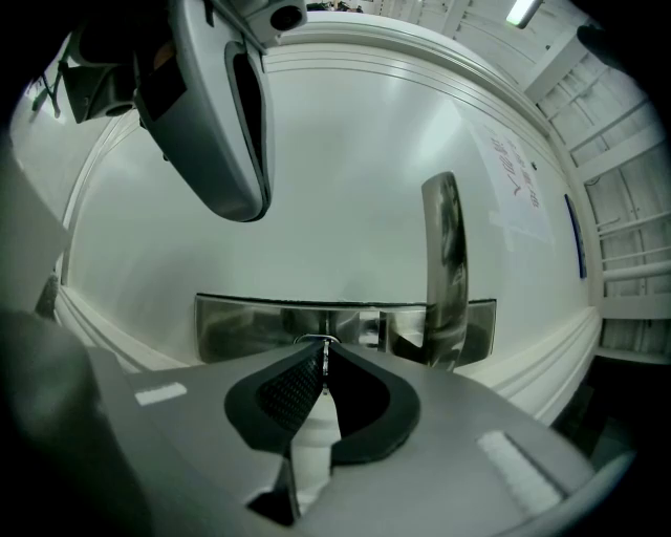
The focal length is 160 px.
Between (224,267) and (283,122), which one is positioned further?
(283,122)

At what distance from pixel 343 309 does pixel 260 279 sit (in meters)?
0.078

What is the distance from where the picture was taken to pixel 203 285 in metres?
0.131

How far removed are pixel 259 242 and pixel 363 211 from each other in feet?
0.339

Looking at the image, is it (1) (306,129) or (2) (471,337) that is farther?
(1) (306,129)

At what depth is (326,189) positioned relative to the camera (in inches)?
5.86

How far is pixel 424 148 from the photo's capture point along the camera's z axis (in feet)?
0.529

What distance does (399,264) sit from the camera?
0.141 metres

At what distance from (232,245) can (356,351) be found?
0.470 feet

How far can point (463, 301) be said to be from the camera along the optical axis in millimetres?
68

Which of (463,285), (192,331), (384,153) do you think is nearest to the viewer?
(463,285)

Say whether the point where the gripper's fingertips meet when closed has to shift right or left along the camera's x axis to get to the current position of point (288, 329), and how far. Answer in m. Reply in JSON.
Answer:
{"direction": "left", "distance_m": 0.029}

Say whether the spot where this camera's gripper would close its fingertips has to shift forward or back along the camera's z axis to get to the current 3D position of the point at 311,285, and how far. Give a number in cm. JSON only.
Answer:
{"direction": "forward", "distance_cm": 2.9}

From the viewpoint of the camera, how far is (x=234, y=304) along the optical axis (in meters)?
0.122

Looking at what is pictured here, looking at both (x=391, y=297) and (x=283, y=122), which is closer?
(x=391, y=297)

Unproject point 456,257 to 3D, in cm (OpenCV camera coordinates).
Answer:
(6.6, -0.4, 7.2)

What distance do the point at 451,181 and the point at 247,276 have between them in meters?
0.171

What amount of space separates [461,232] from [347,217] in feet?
0.319

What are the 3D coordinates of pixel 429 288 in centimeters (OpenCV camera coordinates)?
(5.6, 1.4, 8.3)

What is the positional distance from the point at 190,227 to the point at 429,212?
227mm

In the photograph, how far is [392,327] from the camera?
116 mm

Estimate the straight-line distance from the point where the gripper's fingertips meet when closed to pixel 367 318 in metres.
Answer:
0.038

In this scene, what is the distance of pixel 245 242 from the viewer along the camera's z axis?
0.456 feet

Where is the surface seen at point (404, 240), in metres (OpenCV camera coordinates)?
(0.068, -0.023, 0.144)

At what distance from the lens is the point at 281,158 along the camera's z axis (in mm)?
152

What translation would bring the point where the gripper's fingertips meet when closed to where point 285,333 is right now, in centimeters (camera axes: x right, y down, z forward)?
(-3.2, 0.2, 1.2)

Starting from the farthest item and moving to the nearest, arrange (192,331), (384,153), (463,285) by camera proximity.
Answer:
(384,153), (192,331), (463,285)
